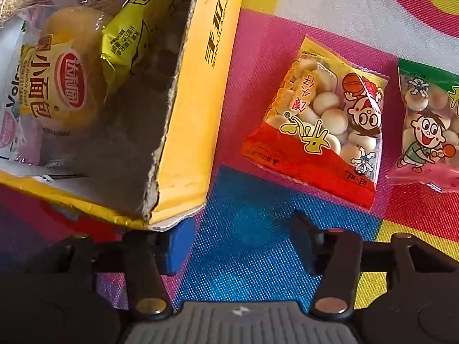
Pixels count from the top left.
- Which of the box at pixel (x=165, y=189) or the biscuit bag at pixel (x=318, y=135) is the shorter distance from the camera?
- The box
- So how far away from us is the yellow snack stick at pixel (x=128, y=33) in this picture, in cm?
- 12.2 cm
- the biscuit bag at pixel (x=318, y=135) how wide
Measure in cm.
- 6.3 cm
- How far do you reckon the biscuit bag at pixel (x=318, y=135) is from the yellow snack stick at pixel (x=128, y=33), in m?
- 0.102 m
